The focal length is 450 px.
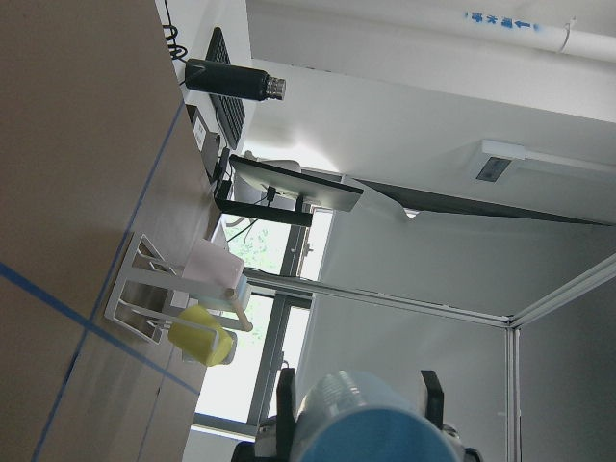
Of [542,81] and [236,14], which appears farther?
[542,81]

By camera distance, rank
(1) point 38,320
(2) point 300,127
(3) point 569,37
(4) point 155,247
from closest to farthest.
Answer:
(1) point 38,320 < (4) point 155,247 < (3) point 569,37 < (2) point 300,127

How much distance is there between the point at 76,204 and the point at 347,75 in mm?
1984

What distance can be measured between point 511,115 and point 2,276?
2421 millimetres

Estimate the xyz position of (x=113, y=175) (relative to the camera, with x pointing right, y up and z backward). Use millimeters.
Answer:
(-255, 76, -585)

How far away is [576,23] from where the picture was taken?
237.8 centimetres

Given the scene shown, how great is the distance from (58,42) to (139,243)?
0.313 m

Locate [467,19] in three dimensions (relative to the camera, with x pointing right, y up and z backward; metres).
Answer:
(0.803, 1.083, -2.261)

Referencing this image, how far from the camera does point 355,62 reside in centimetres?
231.5

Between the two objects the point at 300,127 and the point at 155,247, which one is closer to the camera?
the point at 155,247

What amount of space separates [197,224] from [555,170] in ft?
7.695

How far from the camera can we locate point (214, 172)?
1.250 meters

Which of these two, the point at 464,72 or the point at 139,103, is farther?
the point at 464,72

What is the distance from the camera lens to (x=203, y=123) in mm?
1002

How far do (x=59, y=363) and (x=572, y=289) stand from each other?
3.629 ft

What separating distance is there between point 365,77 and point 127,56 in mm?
1883

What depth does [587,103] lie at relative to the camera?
226.2 cm

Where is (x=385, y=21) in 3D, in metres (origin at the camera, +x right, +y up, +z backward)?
(0.410, 1.129, -2.382)

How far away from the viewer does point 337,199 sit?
117.4 centimetres

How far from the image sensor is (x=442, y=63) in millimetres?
2327

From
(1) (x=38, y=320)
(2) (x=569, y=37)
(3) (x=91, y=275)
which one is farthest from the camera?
(2) (x=569, y=37)

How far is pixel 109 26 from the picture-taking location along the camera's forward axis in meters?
0.508

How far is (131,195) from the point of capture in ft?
2.116
